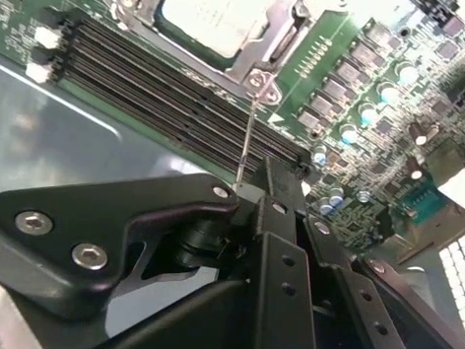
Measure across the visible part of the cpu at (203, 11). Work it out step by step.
True size ≈ 4.7 cm
Edges: (162, 11), (265, 11)
Size in pixels = 265 - 162 = 103 px
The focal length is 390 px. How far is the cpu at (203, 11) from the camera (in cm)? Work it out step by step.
Distance = focal length · true size / size in pixels = 390 · 4.7 / 103 = 17.8 cm
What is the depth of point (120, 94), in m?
0.214
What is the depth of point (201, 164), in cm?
24.0
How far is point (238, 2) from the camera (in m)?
0.172
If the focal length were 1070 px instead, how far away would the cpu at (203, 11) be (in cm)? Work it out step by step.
Distance = focal length · true size / size in pixels = 1070 · 4.7 / 103 = 48.8 cm
